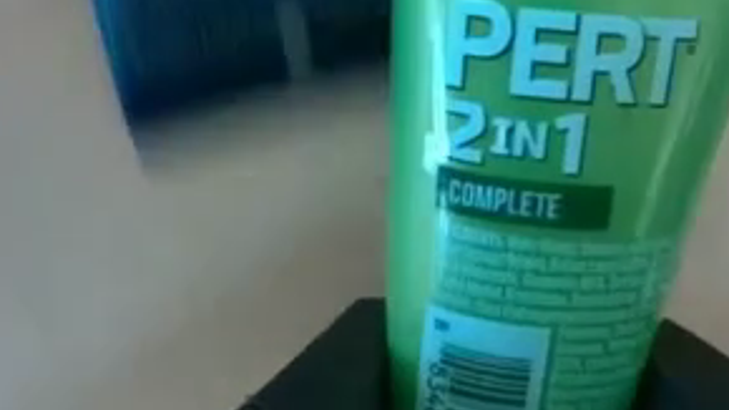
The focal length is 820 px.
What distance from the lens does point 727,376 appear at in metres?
0.079

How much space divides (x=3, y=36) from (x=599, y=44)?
3.14 inches

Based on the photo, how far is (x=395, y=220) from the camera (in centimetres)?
8.3

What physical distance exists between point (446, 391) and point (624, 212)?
2.6cm

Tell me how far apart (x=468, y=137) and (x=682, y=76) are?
0.064ft

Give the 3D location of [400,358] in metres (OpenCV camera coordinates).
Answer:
(0.004, 0.016, 0.086)

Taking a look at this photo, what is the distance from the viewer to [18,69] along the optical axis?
11.2 centimetres

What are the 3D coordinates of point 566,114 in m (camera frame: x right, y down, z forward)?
(0.018, -0.008, 0.071)

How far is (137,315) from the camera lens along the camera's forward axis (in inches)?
4.95

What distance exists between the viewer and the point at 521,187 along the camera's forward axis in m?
0.074

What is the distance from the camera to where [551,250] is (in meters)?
0.076

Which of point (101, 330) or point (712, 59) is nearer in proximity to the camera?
point (712, 59)

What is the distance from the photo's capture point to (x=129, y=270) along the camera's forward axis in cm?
12.3

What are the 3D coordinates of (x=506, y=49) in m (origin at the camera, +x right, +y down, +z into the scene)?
(0.013, -0.014, 0.070)

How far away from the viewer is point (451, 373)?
0.083 m

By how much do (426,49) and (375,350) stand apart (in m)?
0.034

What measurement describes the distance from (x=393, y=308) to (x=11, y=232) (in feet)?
0.202

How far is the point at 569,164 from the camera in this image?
0.239 feet

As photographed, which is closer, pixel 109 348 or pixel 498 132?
pixel 498 132

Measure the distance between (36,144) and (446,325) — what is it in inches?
2.60

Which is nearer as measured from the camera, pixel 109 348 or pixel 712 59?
pixel 712 59
